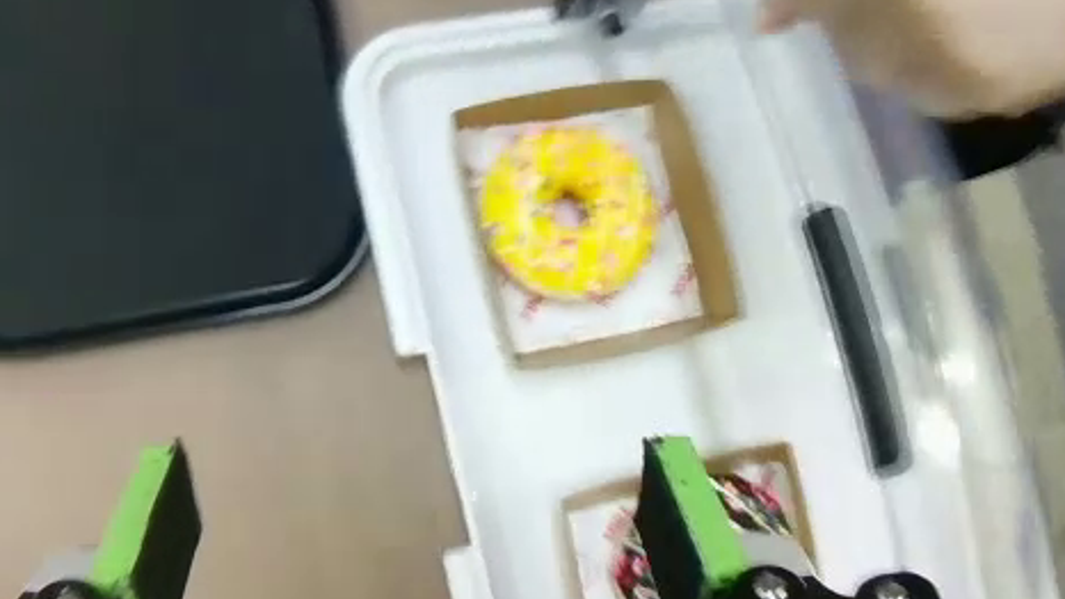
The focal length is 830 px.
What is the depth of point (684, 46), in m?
0.50
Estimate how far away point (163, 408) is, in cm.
40.0
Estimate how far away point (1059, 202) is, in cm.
157.3
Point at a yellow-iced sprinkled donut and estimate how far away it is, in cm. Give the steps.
Pixel: (567, 202)
Endpoints: (481, 212), (657, 212)
Size in the image = 657 - 481 = 176 px
Physical size: about 9.2 cm
Depth = focal length * physical size / size in the image = 830 * 9.2 / 176 = 43.4 cm
